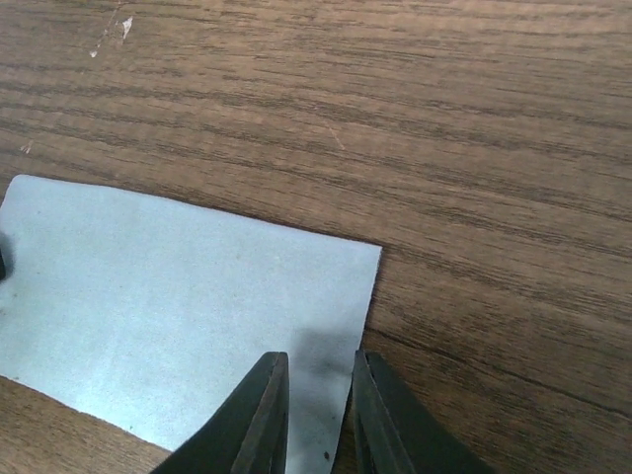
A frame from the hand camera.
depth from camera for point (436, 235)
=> roughly 4.1 inches
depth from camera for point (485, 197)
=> roughly 4.1 inches
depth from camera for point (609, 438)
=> roughly 3.3 inches
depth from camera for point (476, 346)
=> roughly 3.7 inches
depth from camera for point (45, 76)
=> roughly 6.4 inches
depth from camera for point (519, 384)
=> roughly 3.5 inches
